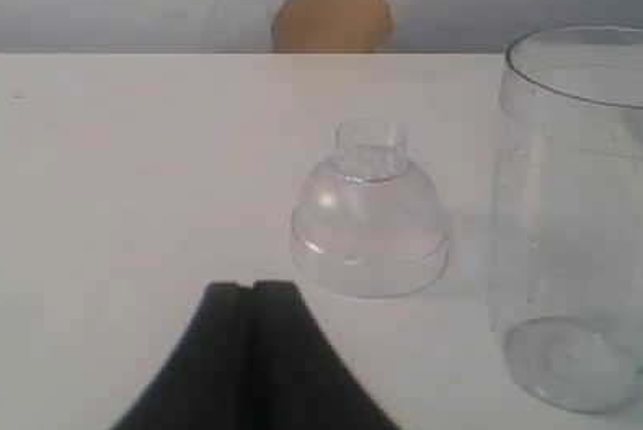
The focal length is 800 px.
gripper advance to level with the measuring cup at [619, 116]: 12.0 cm
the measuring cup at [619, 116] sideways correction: 11.0 cm to the right
